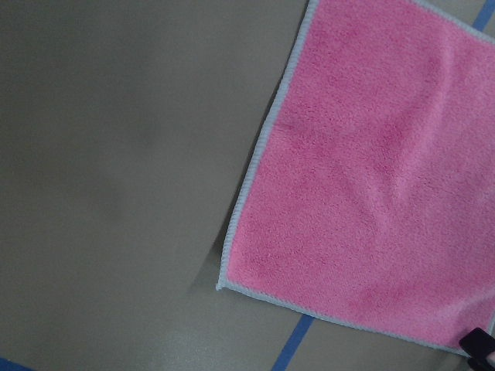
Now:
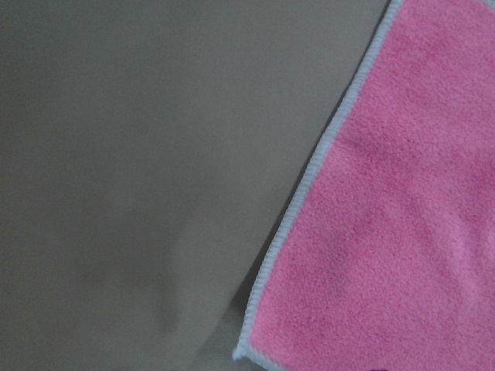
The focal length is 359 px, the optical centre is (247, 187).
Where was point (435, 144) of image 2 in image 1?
[351, 118]
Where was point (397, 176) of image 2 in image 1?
[323, 146]
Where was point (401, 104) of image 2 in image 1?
[323, 89]
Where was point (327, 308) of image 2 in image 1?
[279, 246]
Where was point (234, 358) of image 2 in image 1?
[217, 289]
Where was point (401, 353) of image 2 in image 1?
[334, 270]
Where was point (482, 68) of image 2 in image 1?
[388, 48]
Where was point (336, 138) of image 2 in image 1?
[274, 124]
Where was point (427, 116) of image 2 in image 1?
[344, 95]
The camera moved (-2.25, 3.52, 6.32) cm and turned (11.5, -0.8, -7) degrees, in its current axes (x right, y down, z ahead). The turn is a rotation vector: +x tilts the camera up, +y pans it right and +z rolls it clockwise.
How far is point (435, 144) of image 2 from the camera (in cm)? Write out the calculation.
In image 1: (351, 118)
Lens distortion: small
With the camera's turn undone = (351, 118) rotated by (-11.5, 0.8, 7) degrees = (358, 204)
Disparity in x = 358 - 435 = -77 px
Pixels from centre = 358 - 247 = 111 px
Depth = (focal length · move right - pixels from centre · move ahead) / disparity = (359 · (-2.25) - 111 · 6.32) / (-77) = (-807.75 - 701.52) / (-77) = -1509.27 / (-77) = 19.6 cm
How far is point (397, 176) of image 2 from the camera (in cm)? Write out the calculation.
In image 1: (323, 146)
Lens distortion: small
With the camera's turn undone = (323, 146) rotated by (-11.5, 0.8, 7) degrees = (328, 228)
Disparity in x = 328 - 397 = -69 px
Pixels from centre = 328 - 247 = 81 px
Depth = (focal length · move right - pixels from centre · move ahead) / disparity = (359 · (-2.25) - 81 · 6.32) / (-69) = (-807.75 - 511.92) / (-69) = -1319.67 / (-69) = 19.1 cm
